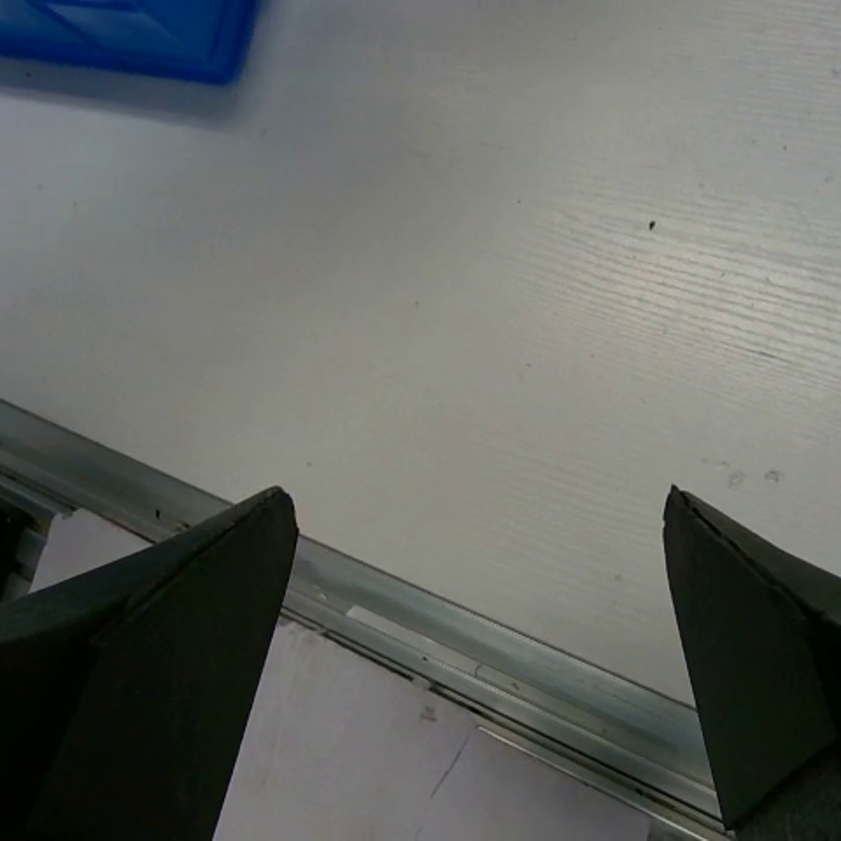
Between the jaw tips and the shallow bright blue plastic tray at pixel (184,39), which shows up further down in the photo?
the jaw tips
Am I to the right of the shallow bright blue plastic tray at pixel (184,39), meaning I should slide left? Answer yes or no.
yes
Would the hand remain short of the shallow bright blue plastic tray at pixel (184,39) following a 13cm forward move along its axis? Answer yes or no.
yes
